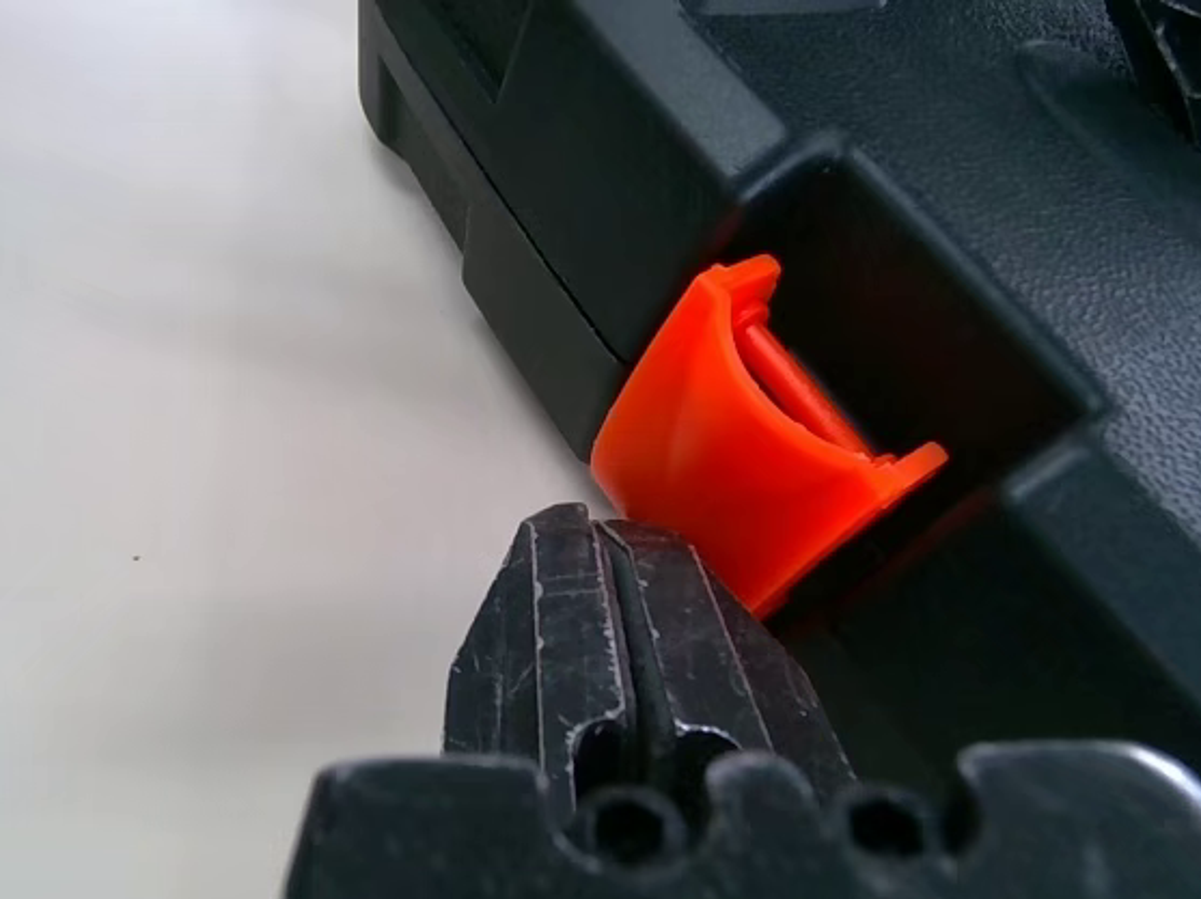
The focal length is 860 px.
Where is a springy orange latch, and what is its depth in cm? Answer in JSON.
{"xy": [723, 447], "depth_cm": 8.0}
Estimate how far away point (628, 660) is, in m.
0.07
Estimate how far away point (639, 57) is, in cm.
8.5
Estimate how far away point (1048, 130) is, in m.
0.10
